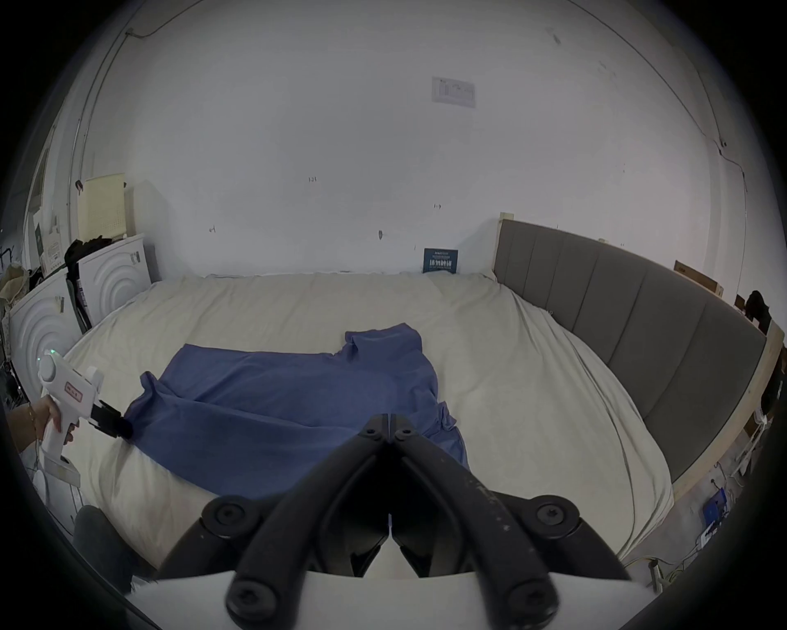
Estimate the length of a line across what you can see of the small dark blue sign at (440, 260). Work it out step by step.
True size ≈ 17.4 cm
Edges: (423, 260), (457, 261)
Size in pixels = √((457 − 423)² + (261 − 260)²) = 34 px
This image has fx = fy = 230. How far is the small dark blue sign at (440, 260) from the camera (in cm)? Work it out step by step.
Distance = focal length × true size / size in pixels = 230 × 17.4 / 34 = 117.7 cm
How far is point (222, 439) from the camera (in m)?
0.269
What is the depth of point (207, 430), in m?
0.274
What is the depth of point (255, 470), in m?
0.242
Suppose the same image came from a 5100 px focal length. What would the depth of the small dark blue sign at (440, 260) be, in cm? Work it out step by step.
Distance = focal length × true size / size in pixels = 5100 × 17.4 / 34 = 2610.0 cm
